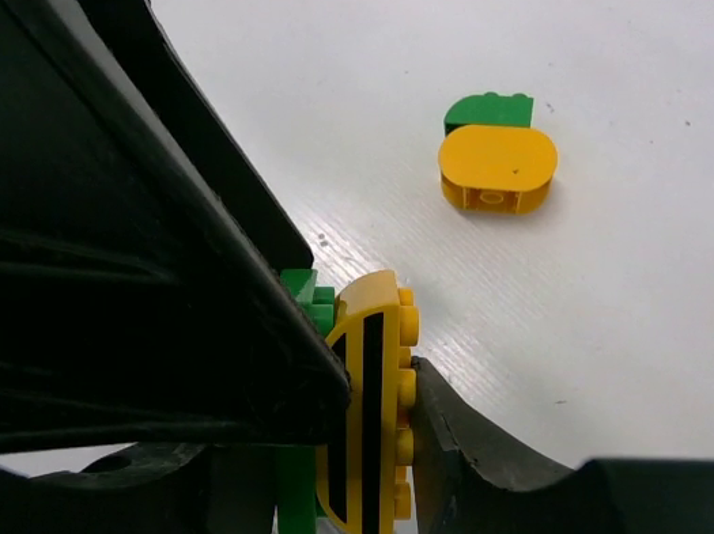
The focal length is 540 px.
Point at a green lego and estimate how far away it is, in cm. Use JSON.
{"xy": [475, 109], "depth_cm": 29.7}
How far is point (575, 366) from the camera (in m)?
0.281
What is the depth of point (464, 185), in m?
0.286
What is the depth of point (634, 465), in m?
0.034
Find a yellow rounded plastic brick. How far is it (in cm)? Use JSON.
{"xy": [497, 169], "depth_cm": 28.5}
